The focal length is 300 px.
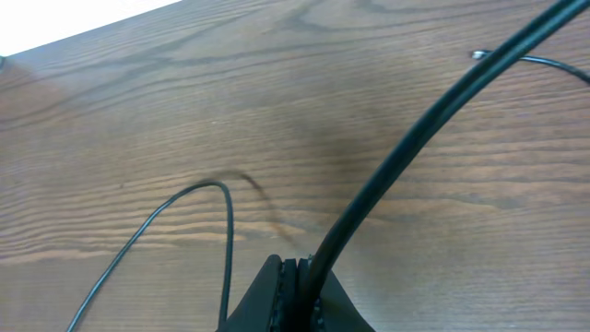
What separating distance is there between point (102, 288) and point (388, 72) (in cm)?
37.3

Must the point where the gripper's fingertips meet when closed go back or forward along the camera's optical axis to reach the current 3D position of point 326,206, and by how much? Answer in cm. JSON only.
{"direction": "forward", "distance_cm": 18.2}

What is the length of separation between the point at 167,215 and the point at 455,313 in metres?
0.282

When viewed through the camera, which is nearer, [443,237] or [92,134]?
[443,237]

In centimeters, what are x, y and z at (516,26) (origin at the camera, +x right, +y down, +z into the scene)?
(21.1, -13.5, 28.4)

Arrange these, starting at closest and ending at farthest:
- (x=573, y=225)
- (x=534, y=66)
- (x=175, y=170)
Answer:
(x=573, y=225) < (x=534, y=66) < (x=175, y=170)

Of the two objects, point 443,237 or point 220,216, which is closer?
point 443,237

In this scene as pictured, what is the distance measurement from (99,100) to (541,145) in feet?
1.668

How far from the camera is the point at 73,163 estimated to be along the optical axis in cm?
38.3

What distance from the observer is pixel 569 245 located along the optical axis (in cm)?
21.9

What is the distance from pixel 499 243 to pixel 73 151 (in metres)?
0.486

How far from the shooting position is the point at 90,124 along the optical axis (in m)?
0.398

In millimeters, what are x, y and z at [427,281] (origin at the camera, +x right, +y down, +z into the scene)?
(103, 91, 236)

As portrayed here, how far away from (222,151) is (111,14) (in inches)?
12.51

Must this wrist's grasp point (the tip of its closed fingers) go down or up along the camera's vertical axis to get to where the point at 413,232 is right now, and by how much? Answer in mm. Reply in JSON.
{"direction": "down", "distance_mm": 22}

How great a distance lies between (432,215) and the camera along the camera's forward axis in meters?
0.251

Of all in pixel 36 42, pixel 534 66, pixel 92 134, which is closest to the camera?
pixel 534 66

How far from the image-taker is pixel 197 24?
405mm

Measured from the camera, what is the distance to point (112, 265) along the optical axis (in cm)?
31.7

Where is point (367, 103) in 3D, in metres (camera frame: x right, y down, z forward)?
(0.070, -0.063, 0.300)

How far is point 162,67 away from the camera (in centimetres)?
39.6

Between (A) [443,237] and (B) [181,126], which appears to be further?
(B) [181,126]

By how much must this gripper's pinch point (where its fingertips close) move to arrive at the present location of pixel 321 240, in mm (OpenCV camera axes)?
(23, 32, 173)

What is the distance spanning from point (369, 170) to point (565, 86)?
0.594ft

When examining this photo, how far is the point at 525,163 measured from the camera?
244 mm

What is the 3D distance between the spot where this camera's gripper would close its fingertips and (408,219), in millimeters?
186

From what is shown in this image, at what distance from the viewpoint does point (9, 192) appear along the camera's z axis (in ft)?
1.303
